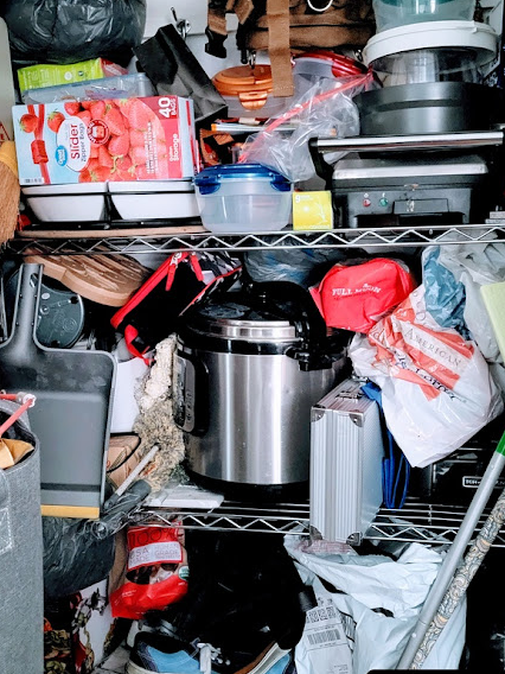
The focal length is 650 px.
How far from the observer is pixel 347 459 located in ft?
4.12

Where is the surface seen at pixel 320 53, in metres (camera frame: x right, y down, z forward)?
(0.16, -0.65, 1.48)

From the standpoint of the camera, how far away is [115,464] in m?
1.52

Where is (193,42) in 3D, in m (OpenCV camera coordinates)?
(-0.16, -0.80, 1.77)

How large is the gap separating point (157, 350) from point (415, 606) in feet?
2.63

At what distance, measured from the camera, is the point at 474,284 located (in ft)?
4.11

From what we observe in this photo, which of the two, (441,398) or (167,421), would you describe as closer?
(441,398)

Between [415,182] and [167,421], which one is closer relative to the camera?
[415,182]

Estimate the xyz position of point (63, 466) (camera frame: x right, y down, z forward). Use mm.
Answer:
(-414, 284, 1420)

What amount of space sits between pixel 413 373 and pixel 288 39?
0.73 metres

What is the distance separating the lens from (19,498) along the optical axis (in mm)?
894

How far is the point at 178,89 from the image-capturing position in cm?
149

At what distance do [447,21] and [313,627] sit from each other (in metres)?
1.30

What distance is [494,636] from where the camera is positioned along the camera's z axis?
144 cm

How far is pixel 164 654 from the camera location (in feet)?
5.15

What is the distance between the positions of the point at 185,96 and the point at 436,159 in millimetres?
599

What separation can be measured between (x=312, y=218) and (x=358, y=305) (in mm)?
204

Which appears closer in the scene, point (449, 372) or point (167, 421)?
point (449, 372)

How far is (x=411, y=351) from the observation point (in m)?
1.28

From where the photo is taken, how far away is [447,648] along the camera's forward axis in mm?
1346

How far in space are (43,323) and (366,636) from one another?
3.22 ft
